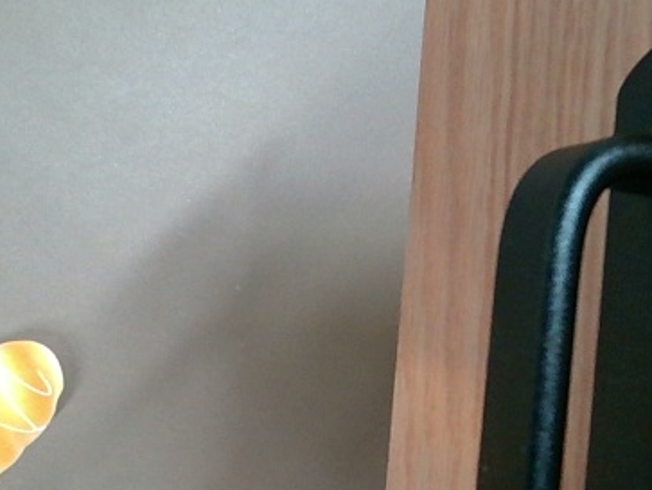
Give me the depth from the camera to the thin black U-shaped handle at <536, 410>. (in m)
About 0.100 metres from the camera.

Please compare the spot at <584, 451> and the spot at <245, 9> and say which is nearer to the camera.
Closer: the spot at <584, 451>

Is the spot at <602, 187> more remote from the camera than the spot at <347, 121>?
No.

